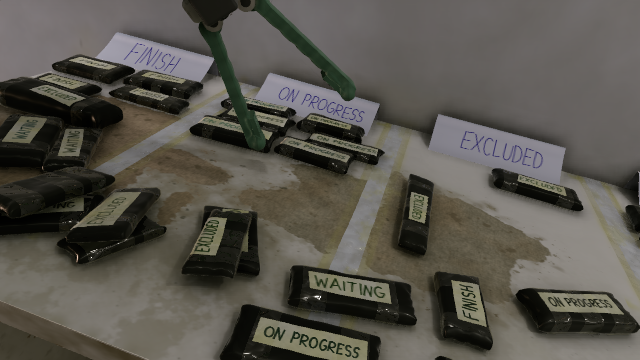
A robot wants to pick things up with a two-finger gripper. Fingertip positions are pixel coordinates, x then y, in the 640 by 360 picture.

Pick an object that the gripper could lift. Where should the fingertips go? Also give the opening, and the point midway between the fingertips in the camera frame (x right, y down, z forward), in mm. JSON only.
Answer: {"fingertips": [[349, 270], [362, 337]], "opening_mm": 81, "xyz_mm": [32, 108, 406]}

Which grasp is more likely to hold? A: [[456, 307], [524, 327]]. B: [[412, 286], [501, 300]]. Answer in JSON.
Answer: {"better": "B", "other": "finger_hits_object"}

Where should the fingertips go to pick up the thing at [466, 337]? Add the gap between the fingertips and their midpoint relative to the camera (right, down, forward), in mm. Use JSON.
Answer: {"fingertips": [[426, 302], [492, 317]], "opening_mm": 62, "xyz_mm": [129, 120, 420]}

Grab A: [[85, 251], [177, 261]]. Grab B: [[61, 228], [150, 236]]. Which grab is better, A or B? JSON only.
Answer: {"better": "B", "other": "slips"}

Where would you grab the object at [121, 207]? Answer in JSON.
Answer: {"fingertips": [[82, 209], [156, 217]]}

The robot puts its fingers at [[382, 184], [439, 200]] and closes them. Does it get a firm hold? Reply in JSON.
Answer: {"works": false, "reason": "off_balance"}

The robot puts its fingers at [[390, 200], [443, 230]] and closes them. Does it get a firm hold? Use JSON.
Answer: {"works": true}

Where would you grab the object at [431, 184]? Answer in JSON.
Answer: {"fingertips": [[394, 208], [437, 220]]}

